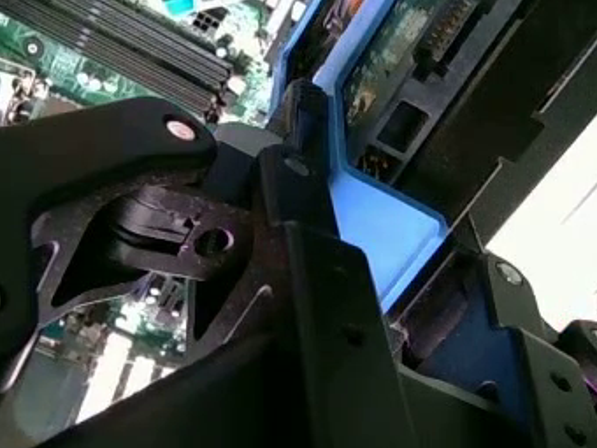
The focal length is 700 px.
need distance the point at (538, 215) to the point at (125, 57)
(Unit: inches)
10.7in
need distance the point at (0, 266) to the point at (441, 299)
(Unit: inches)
3.3in
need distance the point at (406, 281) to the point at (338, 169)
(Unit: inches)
1.0in
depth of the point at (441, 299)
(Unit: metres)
0.131m
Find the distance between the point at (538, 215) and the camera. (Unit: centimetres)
44.5cm
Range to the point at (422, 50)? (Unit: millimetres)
128mm
